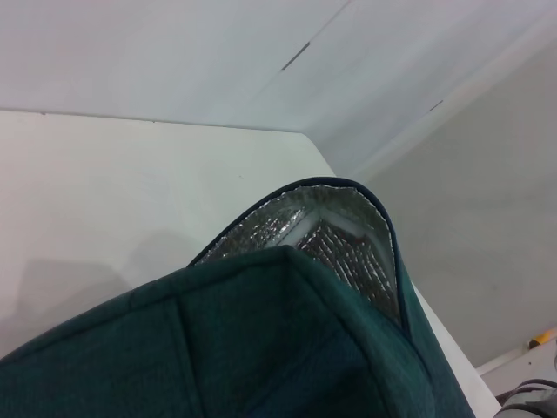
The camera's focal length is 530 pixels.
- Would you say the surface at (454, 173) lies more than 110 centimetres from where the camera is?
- yes
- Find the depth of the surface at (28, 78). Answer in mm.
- Roughly 382 millimetres from the viewpoint.
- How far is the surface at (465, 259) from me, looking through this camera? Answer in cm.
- Roughly 153.9 centimetres.
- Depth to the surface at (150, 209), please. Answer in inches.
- 18.1 inches from the camera.
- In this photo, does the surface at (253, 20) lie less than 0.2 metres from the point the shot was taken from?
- no
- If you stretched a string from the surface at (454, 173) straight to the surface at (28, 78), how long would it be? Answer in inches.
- Just about 51.4 inches.
